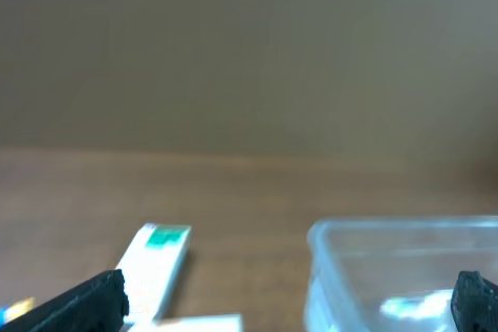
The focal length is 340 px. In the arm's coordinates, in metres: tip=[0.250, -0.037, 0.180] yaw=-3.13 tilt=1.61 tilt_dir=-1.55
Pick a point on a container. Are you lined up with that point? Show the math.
Container: at (415, 229)
Spot straight below the gripper: below the picture
Error right in the picture ≈ 0.136 m
Error up in the picture ≈ 0.197 m
Picture right, in the arm's axes = (cos(yaw), sin(yaw)) = (cos(-3.13), sin(-3.13)) = (-1.000, -0.012)
Picture up, in the arm's axes = (-sin(yaw), cos(yaw)) = (0.012, -1.000)
Move = error right · picture right + error up · picture up = 0.136 · (-1.000, -0.012) + 0.197 · (0.012, -1.000) = (-0.134, -0.199) m
New position = tip + move = (0.250, -0.037) + (-0.134, -0.199) = (0.116, -0.236) m
Length of the move = √((-0.134)² + (-0.199)²) = 0.240 m
Lined up (within 0.02 m)? 0.240 ≥ 0.02, so no
